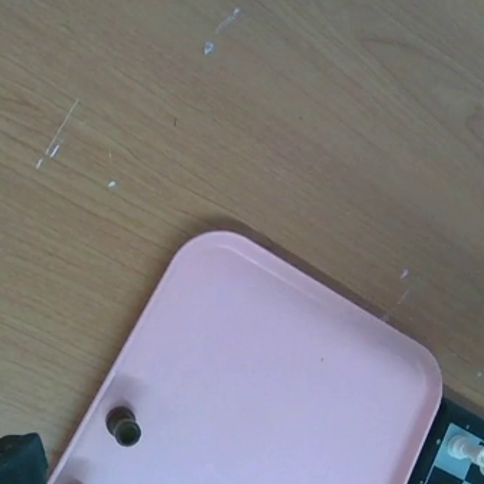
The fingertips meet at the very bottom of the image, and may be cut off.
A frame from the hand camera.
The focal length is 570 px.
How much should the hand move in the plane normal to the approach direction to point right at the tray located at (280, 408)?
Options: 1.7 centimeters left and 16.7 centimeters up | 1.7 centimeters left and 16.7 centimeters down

1.7 centimeters left and 16.7 centimeters down

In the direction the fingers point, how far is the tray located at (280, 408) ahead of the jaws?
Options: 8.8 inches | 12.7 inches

8.8 inches

